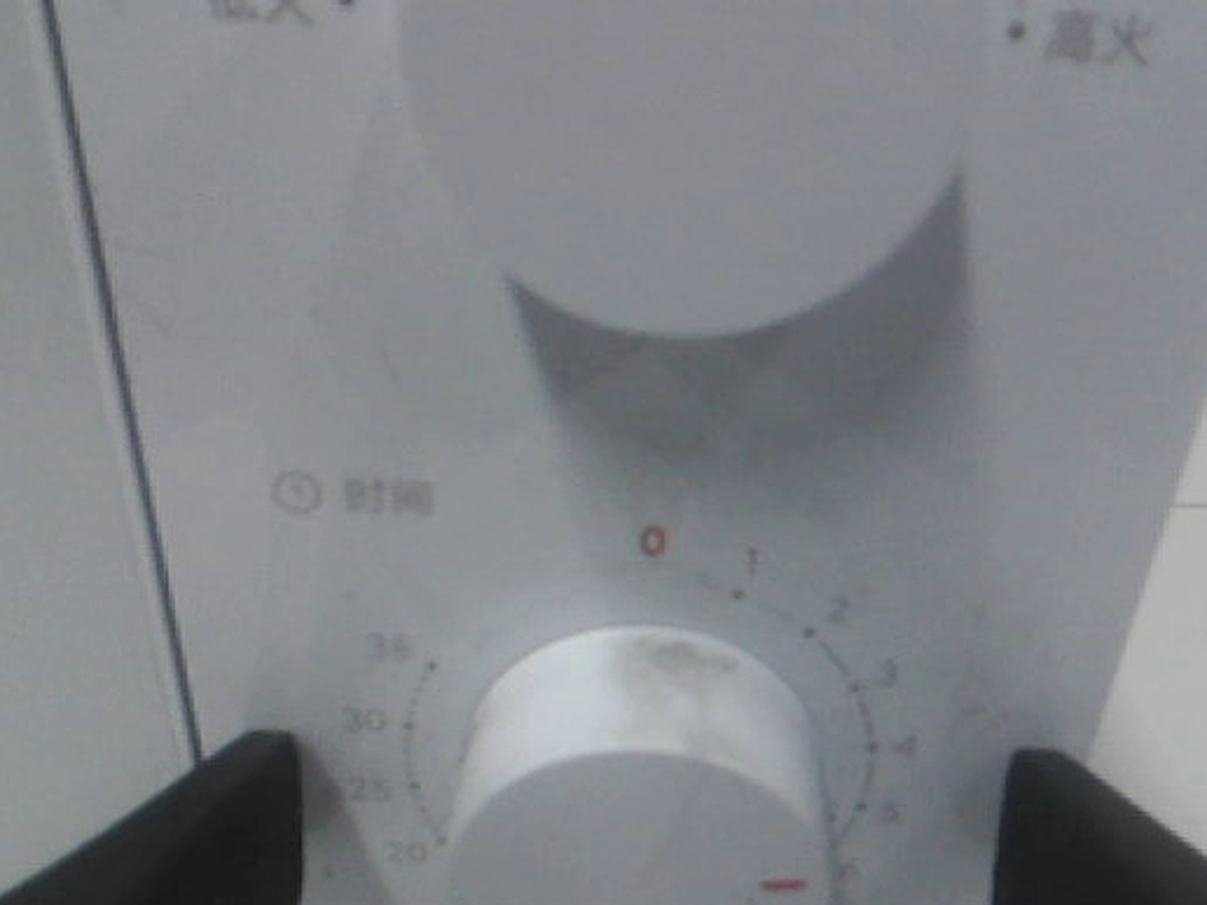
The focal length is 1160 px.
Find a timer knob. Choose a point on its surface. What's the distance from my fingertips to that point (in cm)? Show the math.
Where the fingertips would meet: at (665, 817), depth ≈ 12.0 cm
Timer knob: at (642, 847), depth ≈ 10.6 cm
Ahead = object depth - fingertip depth = 10.6 - 12.0 = -1.4 cm
Right of the fingertips ≈ -0.2 cm
Down from the fingertips ≈ -0.1 cm
Straight-line distance = √(ahead² + right² + down²) = √((-1.4)² + (-0.2)² + (-0.1)²) = 1.4 cm
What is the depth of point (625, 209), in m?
0.08
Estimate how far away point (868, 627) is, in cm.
11.3
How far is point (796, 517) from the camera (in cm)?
10.7
